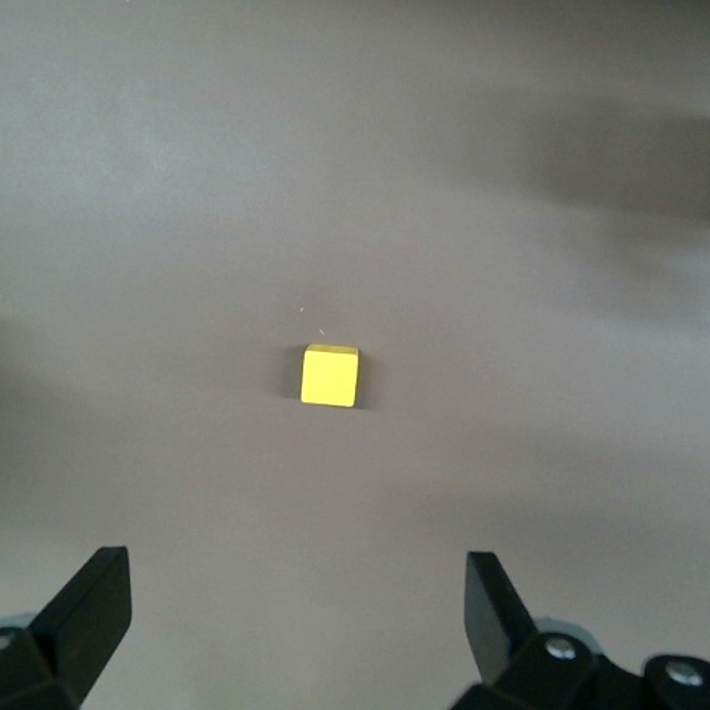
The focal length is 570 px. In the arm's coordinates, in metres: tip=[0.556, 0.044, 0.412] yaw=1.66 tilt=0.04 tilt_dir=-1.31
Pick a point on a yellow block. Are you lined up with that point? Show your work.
Yellow block: at (329, 377)
Spot straight below the gripper: (342, 372)
Gap right in the image: about -0.012 m
Gap up in the image: about -0.005 m
Image right, in the arm's axes = (cos(yaw), sin(yaw)) = (cos(1.66), sin(1.66)) = (-0.089, 0.996)
Image up, in the arm's axes = (-sin(yaw), cos(yaw)) = (-0.996, -0.089)
Move = gap right * image right + gap up * image up = -0.012 * (-0.089, 0.996) + (-0.005) * (-0.996, -0.089) = (0.006, -0.012) m
Target = tip + move = (0.556, 0.044) + (0.006, -0.012) = (0.562, 0.032) m
Length of the move = sqrt(0.006^2 + (-0.012)^2) = 0.013 m
Lined up (within 0.02 m)? 0.013 < 0.02, so yes
